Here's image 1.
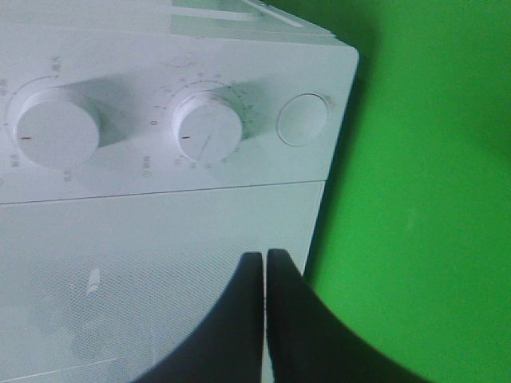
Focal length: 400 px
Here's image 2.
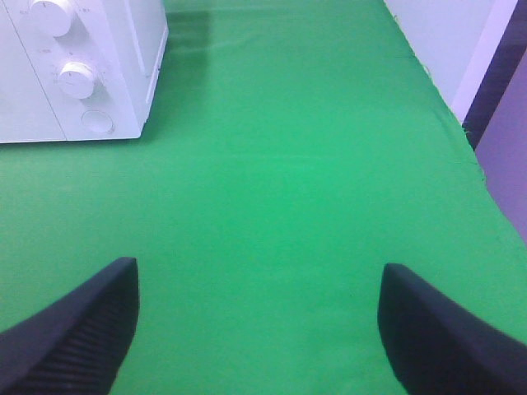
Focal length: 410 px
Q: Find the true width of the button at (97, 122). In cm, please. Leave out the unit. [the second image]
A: 3
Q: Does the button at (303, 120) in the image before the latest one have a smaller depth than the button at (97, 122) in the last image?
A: Yes
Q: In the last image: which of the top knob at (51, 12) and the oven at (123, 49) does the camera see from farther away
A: oven
